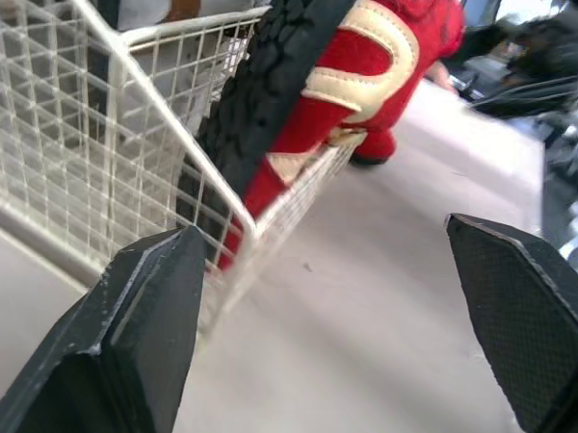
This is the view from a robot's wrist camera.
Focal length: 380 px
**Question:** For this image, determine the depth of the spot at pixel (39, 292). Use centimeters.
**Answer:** approximately 17.5 cm

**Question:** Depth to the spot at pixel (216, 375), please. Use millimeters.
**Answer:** approximately 177 mm

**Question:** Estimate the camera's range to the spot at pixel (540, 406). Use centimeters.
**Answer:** approximately 6.5 cm

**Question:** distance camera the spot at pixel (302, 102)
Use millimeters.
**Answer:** approximately 141 mm

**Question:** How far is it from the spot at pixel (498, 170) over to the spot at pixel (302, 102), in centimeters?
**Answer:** approximately 43.5 cm

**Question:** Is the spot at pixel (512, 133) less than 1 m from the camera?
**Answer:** yes

